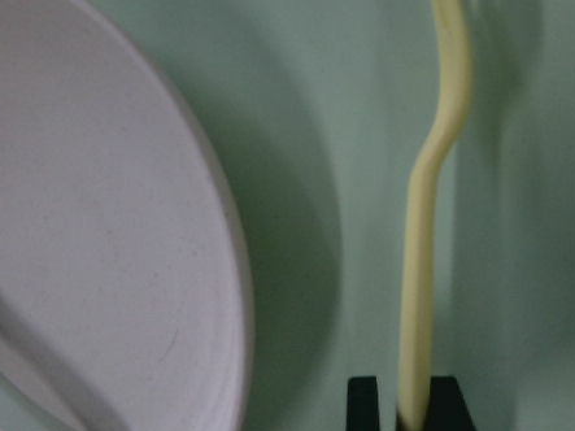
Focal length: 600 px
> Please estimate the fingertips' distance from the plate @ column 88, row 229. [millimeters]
About 119mm.
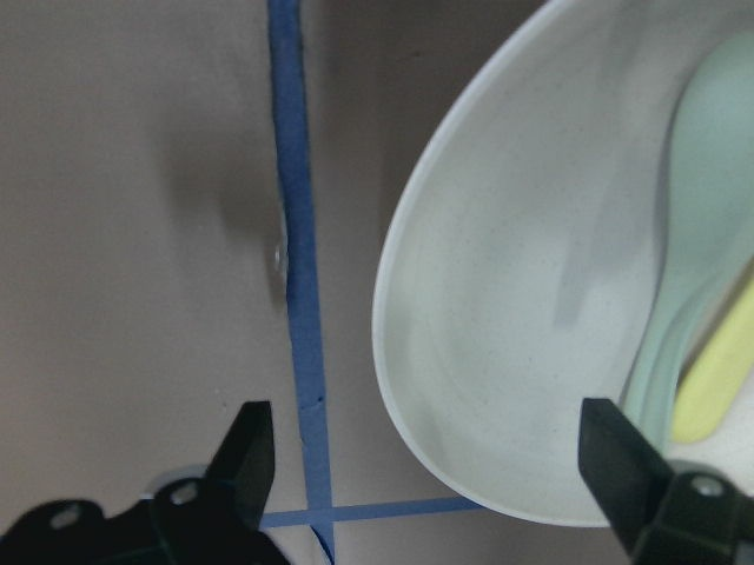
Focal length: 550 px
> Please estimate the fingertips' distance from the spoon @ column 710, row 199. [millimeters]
About 105mm.
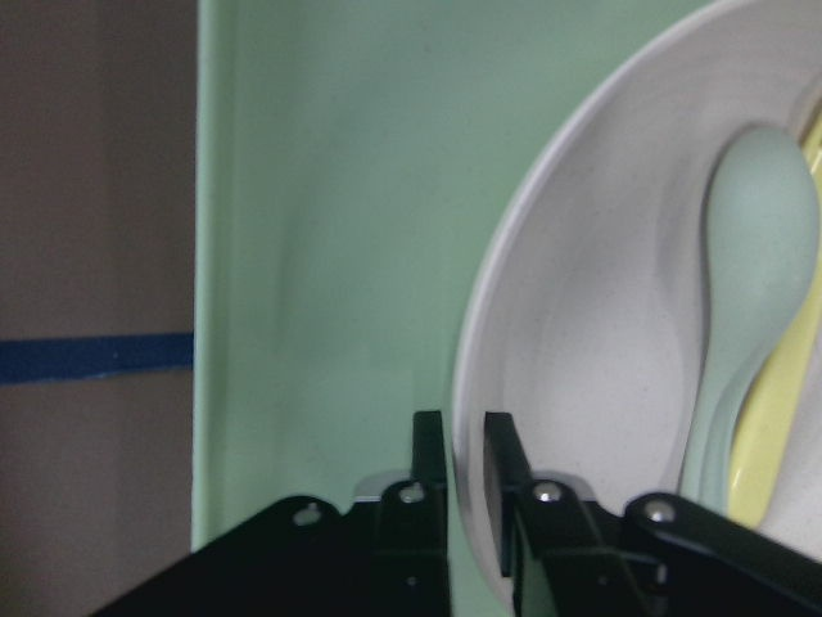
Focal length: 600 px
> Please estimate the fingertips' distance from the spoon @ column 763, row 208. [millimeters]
About 112mm.
